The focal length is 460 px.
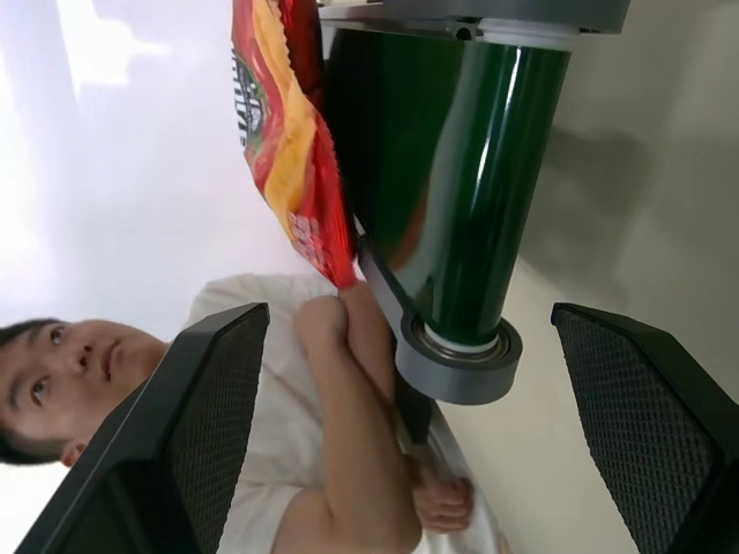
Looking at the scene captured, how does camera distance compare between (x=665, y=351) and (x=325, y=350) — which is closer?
(x=665, y=351)

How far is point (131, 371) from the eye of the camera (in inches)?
21.28

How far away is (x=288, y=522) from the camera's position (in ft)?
1.747

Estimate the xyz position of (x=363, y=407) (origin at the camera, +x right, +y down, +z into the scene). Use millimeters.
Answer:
(-8, 150, 535)

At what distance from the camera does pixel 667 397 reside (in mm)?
66

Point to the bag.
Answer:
(283, 127)

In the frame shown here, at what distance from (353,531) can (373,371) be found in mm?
189

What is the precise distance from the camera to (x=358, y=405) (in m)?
0.536

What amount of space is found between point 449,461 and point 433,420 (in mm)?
67

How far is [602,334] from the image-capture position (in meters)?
0.084

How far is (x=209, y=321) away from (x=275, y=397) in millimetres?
559

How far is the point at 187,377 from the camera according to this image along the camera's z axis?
0.067 m

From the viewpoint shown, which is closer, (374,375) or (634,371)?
(634,371)

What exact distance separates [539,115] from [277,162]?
0.409ft

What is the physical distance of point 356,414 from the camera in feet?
1.723

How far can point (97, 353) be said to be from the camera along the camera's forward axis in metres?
0.534

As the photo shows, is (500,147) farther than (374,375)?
No

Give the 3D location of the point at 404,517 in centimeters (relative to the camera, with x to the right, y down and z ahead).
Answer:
(3.8, 26.1, 49.9)
